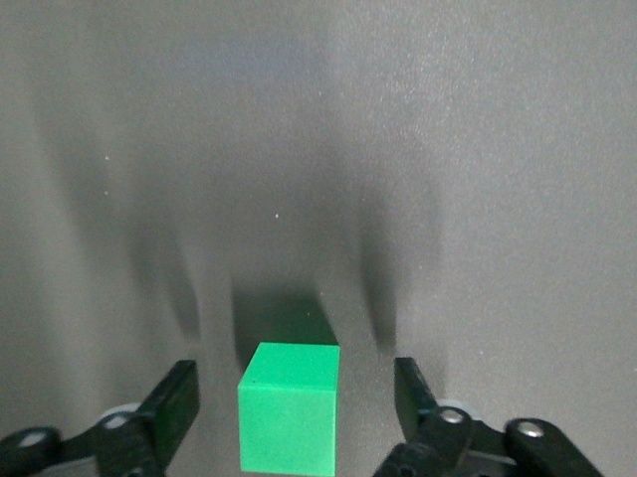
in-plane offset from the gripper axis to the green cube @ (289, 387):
left by 1 mm and up by 15 mm
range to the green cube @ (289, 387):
134 mm
